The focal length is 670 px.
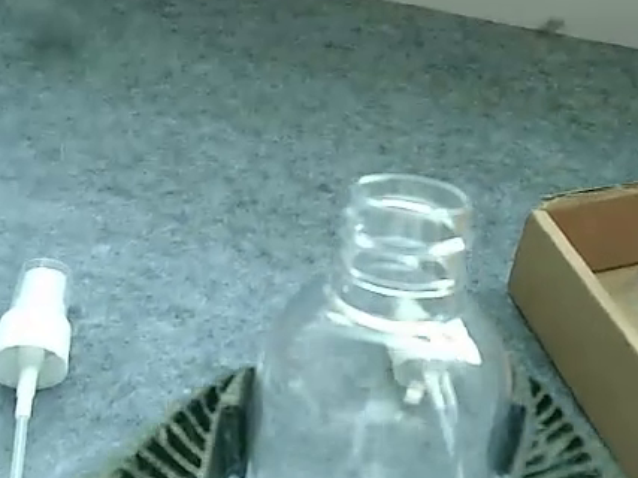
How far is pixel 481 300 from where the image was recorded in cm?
25.2

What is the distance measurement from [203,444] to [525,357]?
0.158 m

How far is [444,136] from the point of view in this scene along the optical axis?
32.7 cm

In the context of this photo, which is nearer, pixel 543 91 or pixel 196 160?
pixel 196 160

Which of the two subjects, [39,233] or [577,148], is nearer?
[39,233]

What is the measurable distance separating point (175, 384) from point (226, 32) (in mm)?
234

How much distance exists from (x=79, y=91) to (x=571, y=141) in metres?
0.242

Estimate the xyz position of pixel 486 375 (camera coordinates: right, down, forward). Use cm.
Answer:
(2.8, 2.3, 11.0)

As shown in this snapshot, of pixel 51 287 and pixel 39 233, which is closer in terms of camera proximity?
pixel 51 287

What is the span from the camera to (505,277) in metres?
0.263

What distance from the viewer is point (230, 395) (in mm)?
116

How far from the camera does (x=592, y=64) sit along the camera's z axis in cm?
38.3

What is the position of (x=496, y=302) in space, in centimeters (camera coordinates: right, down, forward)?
(6.7, 2.4, 25.2)

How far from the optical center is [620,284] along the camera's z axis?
259mm

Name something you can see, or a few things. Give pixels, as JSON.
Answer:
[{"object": "uncapped clear bottle", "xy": [401, 241]}]

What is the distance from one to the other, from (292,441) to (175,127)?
0.233 meters

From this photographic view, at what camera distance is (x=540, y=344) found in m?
0.239

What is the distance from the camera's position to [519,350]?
23.6 centimetres
